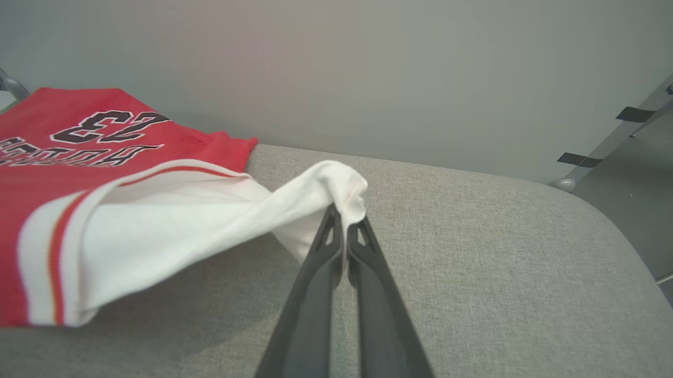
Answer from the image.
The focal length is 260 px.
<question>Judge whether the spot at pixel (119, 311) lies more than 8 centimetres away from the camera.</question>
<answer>yes</answer>
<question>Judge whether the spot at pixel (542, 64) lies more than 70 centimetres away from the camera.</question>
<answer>no</answer>
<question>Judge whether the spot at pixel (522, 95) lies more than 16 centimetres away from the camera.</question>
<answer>yes</answer>
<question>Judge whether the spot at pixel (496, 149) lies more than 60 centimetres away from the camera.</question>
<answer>no</answer>
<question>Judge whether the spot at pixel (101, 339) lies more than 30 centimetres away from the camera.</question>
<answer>no</answer>
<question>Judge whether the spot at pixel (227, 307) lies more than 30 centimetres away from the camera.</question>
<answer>no</answer>
